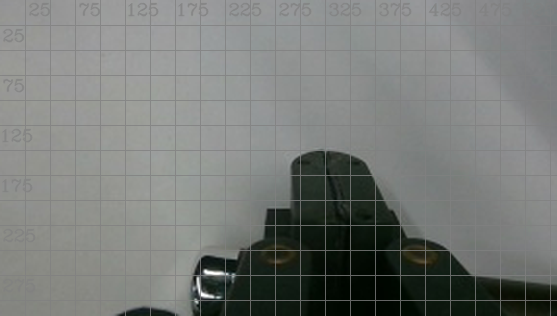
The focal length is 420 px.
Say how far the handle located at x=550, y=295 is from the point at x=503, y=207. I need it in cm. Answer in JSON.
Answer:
{"value_cm": 3.5}
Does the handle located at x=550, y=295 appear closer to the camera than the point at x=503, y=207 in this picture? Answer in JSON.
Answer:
{"value": true}
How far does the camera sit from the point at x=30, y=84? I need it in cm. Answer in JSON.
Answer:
{"value_cm": 13.4}
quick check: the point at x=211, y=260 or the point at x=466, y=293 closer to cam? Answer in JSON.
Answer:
{"value": "point at x=466, y=293"}
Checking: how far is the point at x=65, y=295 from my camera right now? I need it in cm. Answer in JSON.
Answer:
{"value_cm": 11.6}
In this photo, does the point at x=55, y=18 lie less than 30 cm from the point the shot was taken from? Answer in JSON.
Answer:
{"value": true}
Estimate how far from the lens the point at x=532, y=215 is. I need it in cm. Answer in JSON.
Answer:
{"value_cm": 11.8}
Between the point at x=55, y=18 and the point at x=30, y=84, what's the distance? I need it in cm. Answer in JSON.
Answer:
{"value_cm": 2.4}
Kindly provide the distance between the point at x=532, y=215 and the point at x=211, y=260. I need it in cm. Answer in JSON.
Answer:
{"value_cm": 9.1}
